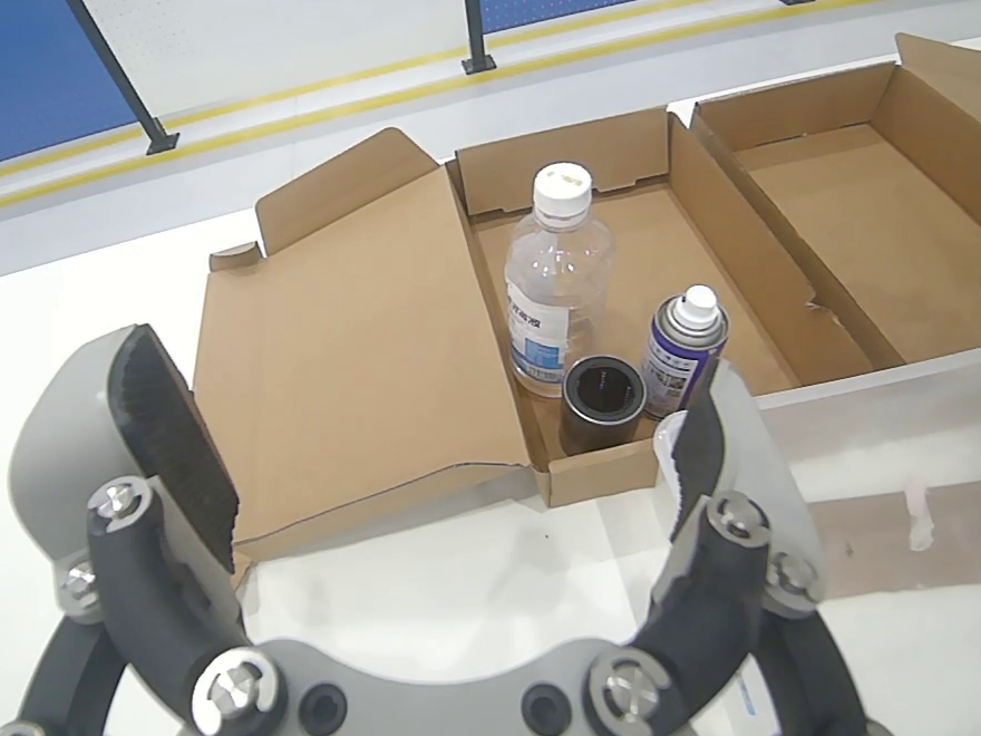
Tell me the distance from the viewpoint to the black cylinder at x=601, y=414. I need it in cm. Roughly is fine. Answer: 32 centimetres
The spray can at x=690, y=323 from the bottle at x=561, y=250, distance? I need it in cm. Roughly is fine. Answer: 9 centimetres
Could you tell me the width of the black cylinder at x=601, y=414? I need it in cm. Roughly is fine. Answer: 5 centimetres
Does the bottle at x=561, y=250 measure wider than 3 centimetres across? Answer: yes
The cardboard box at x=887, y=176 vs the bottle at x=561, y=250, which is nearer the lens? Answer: the bottle
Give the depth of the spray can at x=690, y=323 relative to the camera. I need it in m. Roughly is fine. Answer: 0.31 metres
